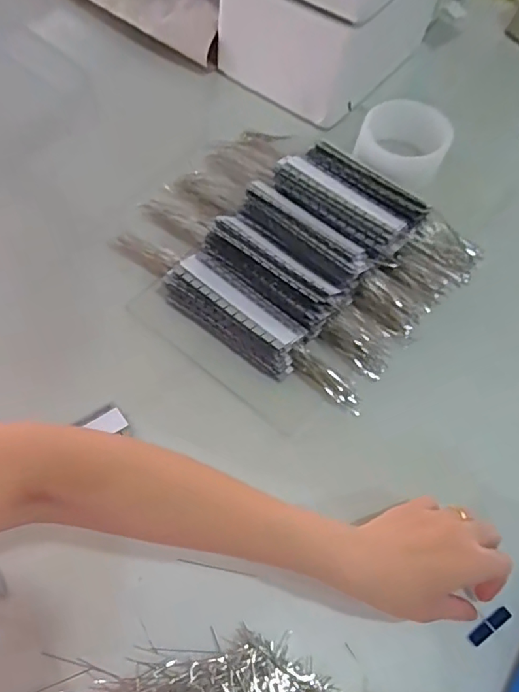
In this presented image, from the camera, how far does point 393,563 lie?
1.064 feet

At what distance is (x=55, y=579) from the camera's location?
35.2 cm

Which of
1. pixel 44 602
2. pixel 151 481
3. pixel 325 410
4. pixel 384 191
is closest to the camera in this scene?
pixel 151 481

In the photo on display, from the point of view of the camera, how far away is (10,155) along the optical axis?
2.845 ft

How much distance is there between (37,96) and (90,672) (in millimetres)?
817

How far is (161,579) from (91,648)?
0.241 feet

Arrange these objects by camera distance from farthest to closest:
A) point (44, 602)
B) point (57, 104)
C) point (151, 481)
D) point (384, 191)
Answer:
point (57, 104), point (384, 191), point (44, 602), point (151, 481)

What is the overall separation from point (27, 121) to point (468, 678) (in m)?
0.918

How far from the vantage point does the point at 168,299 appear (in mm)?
506

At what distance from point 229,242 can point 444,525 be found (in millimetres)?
297

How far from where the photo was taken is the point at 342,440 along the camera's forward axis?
459mm

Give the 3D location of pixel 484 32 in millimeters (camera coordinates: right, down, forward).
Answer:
(271, -378, 840)

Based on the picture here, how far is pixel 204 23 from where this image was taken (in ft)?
2.273

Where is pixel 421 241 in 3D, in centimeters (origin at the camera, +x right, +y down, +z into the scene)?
(14.3, -8.4, 55.2)

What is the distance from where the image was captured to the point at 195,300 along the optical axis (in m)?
0.486

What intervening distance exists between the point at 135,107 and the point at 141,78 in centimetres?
5.2

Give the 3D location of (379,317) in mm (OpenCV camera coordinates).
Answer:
(104, -14, 523)

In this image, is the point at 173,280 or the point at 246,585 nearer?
the point at 246,585

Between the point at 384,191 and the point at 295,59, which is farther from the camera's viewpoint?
the point at 295,59

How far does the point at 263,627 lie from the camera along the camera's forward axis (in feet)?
1.153

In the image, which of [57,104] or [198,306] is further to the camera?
[57,104]

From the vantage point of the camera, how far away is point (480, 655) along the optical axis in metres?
0.369

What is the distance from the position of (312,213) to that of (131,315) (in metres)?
0.199
